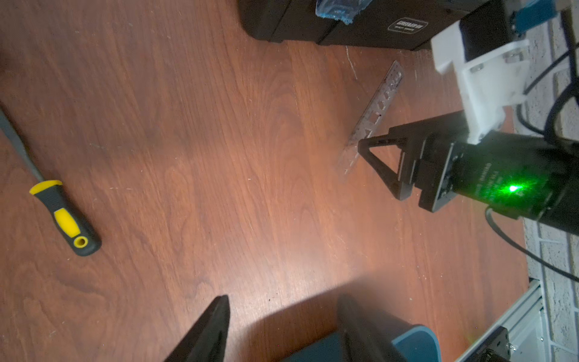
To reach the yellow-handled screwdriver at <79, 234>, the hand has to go left.
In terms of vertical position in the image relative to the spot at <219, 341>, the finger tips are further up.
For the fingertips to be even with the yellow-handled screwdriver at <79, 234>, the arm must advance 64 millimeters.
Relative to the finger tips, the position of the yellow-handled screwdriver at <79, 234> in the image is higher.
